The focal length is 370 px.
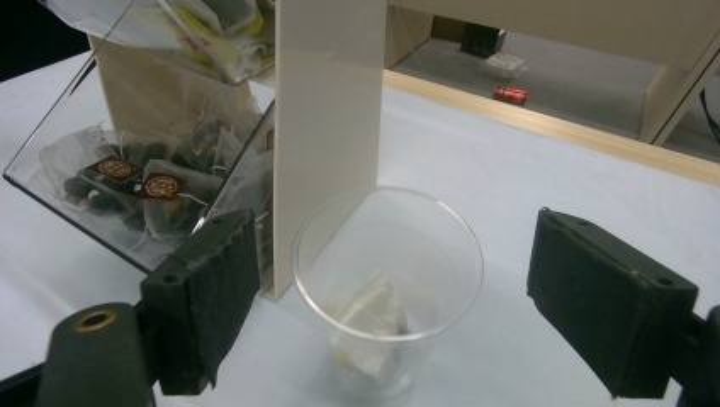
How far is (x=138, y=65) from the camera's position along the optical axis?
22.7 centimetres

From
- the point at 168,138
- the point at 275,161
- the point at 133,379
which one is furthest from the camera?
the point at 168,138

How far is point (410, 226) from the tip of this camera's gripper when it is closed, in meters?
0.06

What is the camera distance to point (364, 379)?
0.17 metres

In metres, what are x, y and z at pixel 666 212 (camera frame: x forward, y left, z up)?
(0.279, -0.234, -0.007)

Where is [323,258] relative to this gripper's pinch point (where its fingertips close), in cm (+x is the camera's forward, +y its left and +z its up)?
(4.8, 2.4, -1.7)

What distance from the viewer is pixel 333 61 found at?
0.18 m

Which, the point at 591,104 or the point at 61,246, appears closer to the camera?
the point at 61,246

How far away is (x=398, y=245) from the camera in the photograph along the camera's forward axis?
17.3cm

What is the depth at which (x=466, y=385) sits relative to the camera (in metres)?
0.19

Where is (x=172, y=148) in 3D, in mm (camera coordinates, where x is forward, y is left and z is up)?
(233, 118, 35)

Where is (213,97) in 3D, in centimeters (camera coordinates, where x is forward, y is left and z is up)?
(24.6, 9.8, 7.1)

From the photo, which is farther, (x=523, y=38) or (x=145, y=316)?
(x=523, y=38)

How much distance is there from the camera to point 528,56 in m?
1.95

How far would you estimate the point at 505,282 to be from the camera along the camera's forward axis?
23.5 centimetres

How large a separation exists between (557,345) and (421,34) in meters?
2.03

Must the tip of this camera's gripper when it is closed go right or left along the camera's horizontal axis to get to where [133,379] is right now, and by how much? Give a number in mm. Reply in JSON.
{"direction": "left", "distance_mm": 39}

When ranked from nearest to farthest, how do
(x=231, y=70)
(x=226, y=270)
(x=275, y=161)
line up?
(x=226, y=270) < (x=231, y=70) < (x=275, y=161)

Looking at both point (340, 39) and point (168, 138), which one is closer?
point (340, 39)

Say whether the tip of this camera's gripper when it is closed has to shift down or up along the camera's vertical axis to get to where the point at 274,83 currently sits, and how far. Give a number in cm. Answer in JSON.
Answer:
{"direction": "up", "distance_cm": 5.8}

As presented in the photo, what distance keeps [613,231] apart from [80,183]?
1.111ft

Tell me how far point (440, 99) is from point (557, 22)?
1161mm

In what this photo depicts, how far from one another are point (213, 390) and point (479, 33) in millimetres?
2087

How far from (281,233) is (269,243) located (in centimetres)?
1.2

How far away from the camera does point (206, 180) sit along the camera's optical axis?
21.4 centimetres

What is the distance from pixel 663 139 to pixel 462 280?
163.2cm

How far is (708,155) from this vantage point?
1.39m
